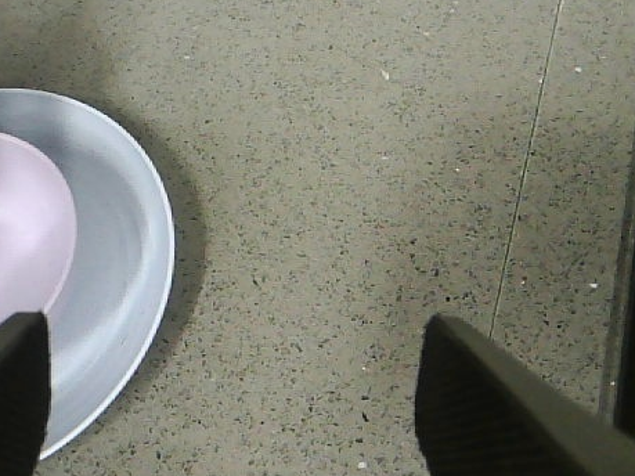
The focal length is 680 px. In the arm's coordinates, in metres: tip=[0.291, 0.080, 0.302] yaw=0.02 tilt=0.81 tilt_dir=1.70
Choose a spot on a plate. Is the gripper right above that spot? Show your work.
Plate: at (105, 317)
Where the gripper would land: (285, 459)
Error right in the image ≈ -0.091 m
Error up in the image ≈ 0.068 m
Image right, in the arm's axes = (cos(yaw), sin(yaw)) = (cos(0.02), sin(0.02)) = (1.000, 0.020)
Image up, in the arm's axes = (-sin(yaw), cos(yaw)) = (-0.020, 1.000)
Move = error right · image right + error up · image up = -0.091 · (1.000, 0.020) + 0.068 · (-0.020, 1.000) = (-0.092, 0.066) m
Goal = tip + move = (0.291, 0.080) + (-0.092, 0.066) = (0.199, 0.146) m
Length of the move = √((-0.092)² + 0.066²) = 0.113 m
Lined up (within 0.02 m)? 0.113 ≥ 0.02, so no
